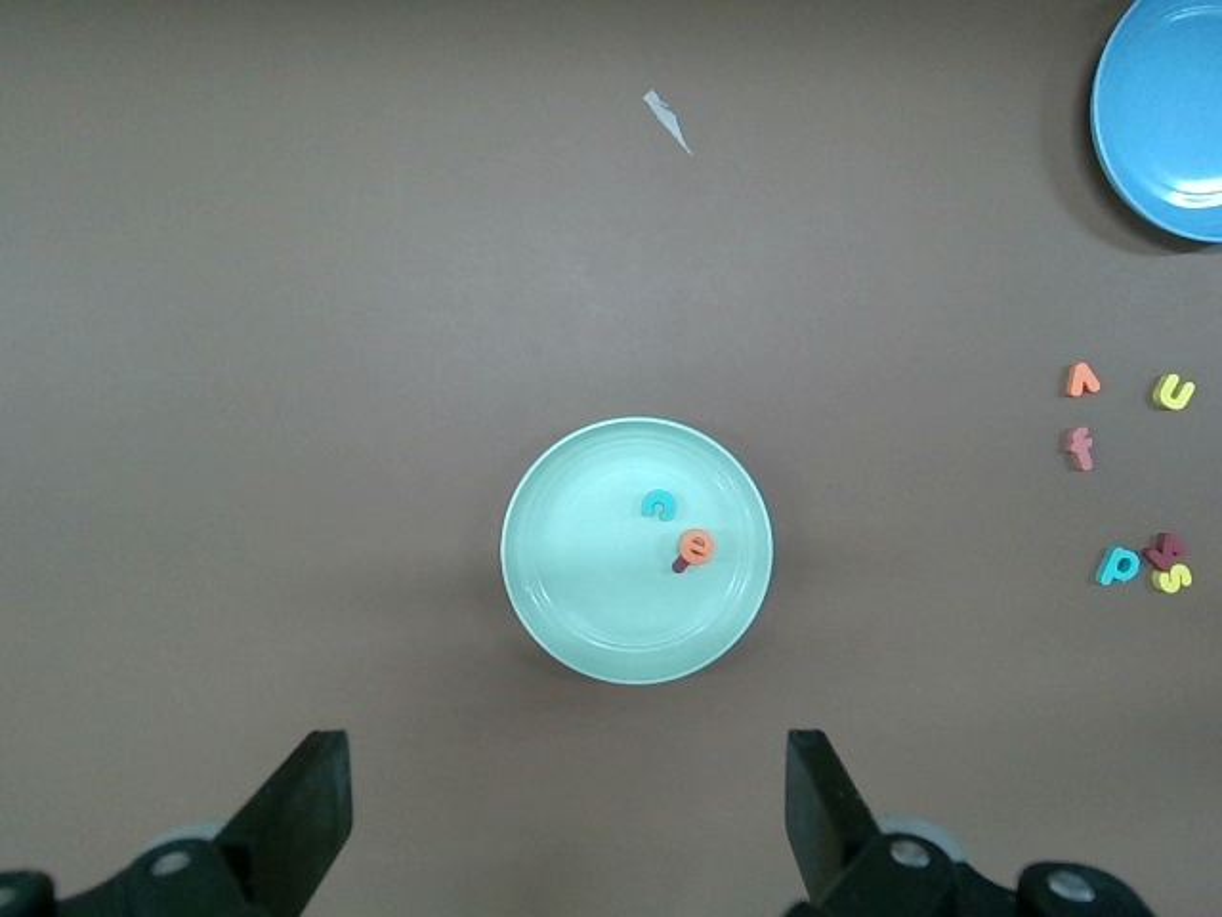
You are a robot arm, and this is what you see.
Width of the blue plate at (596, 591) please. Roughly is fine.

Roughly 0.20 m.

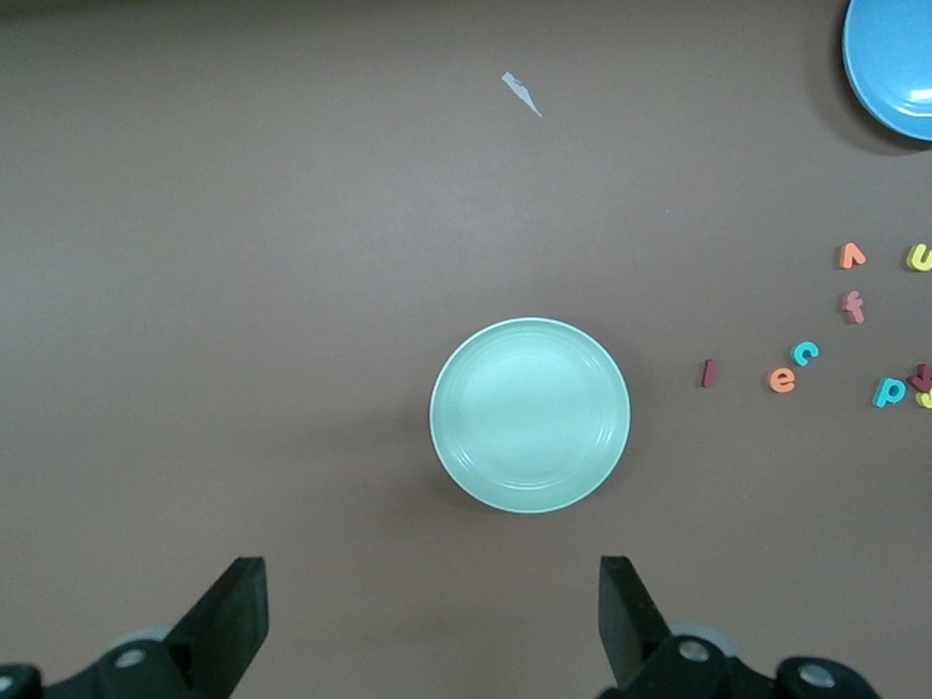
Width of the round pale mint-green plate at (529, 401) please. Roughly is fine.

Roughly 0.20 m.

